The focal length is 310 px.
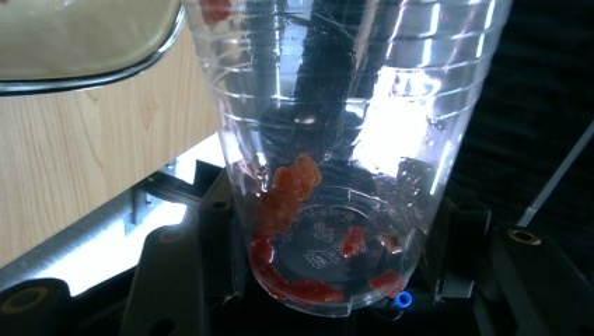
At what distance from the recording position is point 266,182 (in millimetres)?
69

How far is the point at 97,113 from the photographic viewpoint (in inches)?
10.18

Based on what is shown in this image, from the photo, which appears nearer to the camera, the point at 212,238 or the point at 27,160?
the point at 212,238

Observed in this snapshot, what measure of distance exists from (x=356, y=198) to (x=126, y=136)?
300mm

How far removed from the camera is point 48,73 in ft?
0.276

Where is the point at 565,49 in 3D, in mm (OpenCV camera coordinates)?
(1509, -663, 1700)

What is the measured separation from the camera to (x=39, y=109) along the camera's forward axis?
0.691 feet

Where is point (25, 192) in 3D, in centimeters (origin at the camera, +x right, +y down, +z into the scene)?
(-19.8, 1.8, 22.1)

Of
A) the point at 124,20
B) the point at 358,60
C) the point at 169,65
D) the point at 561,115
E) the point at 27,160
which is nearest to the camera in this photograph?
the point at 358,60

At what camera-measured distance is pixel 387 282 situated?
0.253 ft

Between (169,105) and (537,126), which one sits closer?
(169,105)

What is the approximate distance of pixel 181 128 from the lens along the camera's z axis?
0.393 m

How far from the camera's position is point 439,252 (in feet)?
0.255

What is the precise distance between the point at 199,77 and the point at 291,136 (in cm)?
37.3

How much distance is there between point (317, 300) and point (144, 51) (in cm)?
10.6

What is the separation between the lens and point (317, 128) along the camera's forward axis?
6.1 cm

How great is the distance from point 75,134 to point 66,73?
0.192 meters
